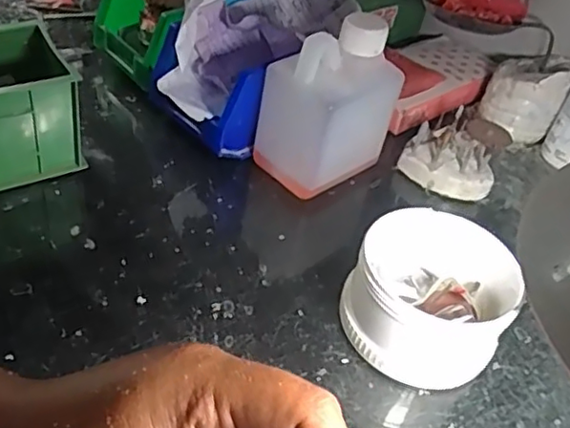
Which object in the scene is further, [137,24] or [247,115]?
[137,24]

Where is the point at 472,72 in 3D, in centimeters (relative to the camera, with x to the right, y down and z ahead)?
(18.2, -14.0, 62.3)

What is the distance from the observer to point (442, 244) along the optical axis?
41.9 cm

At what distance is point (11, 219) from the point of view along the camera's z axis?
0.428 metres

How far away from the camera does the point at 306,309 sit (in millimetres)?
411

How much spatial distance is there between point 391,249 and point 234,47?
0.803 ft

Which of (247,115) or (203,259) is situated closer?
(203,259)

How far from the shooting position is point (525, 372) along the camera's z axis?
0.406 metres

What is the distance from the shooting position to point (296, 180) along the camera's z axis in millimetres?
478

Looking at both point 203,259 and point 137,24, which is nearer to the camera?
point 203,259

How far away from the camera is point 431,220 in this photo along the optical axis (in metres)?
0.414

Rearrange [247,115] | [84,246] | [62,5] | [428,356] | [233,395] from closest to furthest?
[233,395], [428,356], [84,246], [247,115], [62,5]

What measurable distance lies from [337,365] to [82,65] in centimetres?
39.9

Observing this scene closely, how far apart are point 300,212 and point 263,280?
78 mm

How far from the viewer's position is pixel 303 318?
404mm

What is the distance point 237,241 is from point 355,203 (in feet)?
0.372

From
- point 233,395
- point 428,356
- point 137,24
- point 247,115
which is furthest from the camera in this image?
point 137,24

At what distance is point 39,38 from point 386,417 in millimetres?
370

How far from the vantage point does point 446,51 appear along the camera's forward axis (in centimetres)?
63.6

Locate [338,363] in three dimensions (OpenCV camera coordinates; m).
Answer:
(0.032, 0.092, 0.386)

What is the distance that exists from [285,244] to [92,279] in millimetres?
141

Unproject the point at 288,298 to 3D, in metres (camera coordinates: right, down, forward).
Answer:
(0.002, 0.057, 0.416)

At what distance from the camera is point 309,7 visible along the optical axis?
53.8cm
